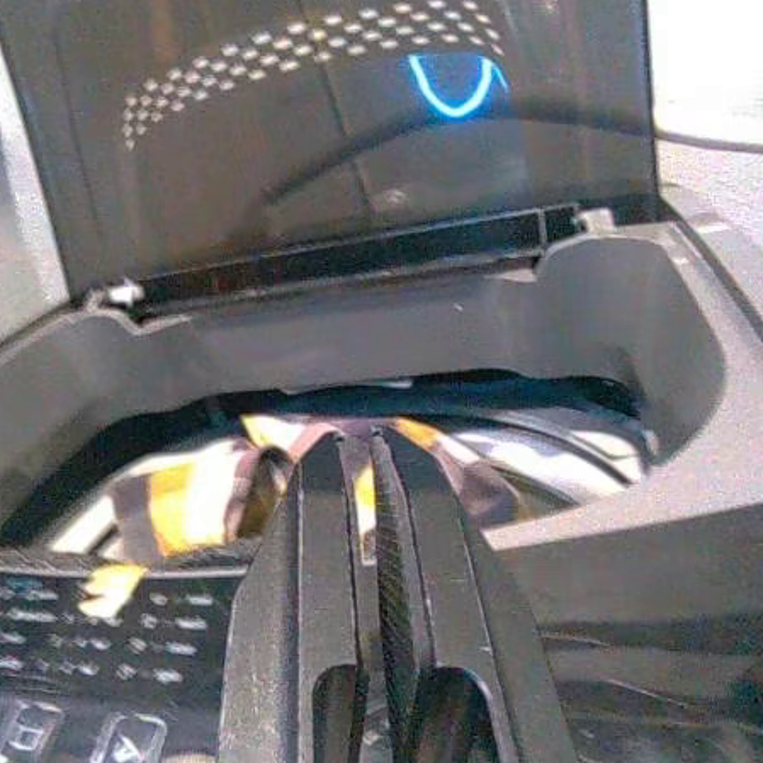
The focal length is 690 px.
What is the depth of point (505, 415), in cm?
44.4
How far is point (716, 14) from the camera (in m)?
0.499
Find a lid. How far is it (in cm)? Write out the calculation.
Pixel: (225, 113)
Edges: (29, 127), (648, 87)
Size in pixels = sqrt((648 - 29)**2 + (127 - 87)**2) = 620 px
Physical size ~ 41.5 cm
Distance = focal length * physical size / size in pixels = 690 * 41.5 / 620 = 46.2 cm
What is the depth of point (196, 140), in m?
0.488
